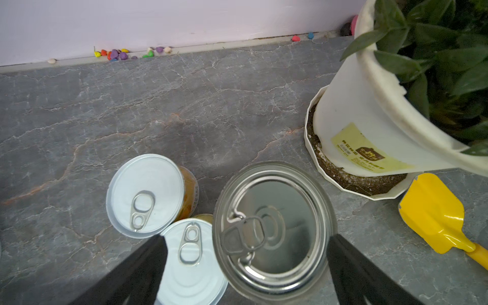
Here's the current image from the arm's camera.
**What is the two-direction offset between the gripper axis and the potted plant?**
9.5 cm right / 5.8 cm up.

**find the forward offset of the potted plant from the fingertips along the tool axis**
4.1 cm.

